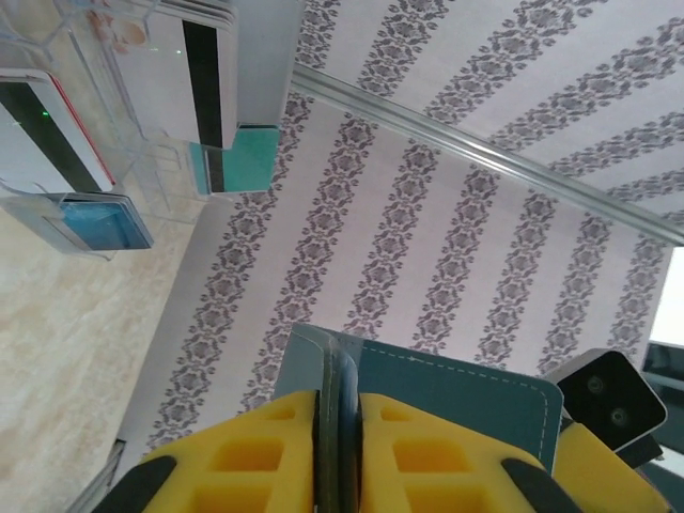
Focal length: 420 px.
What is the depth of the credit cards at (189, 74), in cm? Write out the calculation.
True size ≈ 5.2 cm
Opposite edges: (119, 74), (236, 74)
Size in pixels = 236 - 119 = 117 px
Depth = focal length · true size / size in pixels = 420 · 5.2 / 117 = 18.7 cm
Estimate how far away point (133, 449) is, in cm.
73.3
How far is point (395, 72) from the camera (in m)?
0.677
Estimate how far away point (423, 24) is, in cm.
54.3
